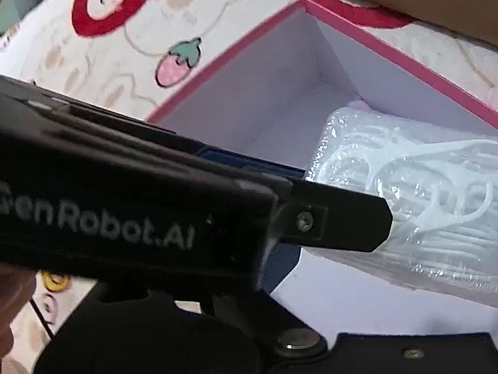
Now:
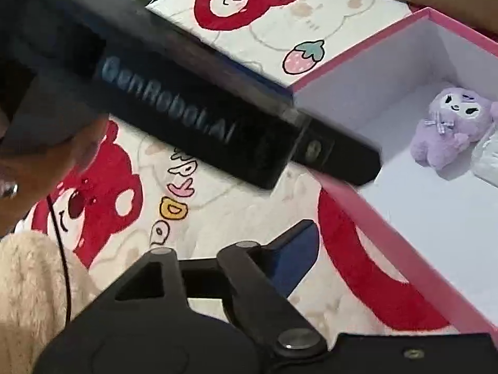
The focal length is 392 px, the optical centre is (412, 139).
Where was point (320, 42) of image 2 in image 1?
[197, 41]
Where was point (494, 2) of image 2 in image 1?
out of view
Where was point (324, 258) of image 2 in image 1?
hidden
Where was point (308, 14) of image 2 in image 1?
[186, 4]
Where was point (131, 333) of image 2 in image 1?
on the gripper
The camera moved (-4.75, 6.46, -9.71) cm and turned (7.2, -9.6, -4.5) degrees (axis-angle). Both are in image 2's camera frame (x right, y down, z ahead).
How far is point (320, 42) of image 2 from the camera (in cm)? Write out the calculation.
In image 1: (197, 41)
Lens distortion: too large to triangulate
Estimated depth ≈ 58.5 cm
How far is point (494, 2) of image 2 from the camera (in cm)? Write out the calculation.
In image 1: out of view, so can't triangulate
Estimated depth ≈ 49.8 cm
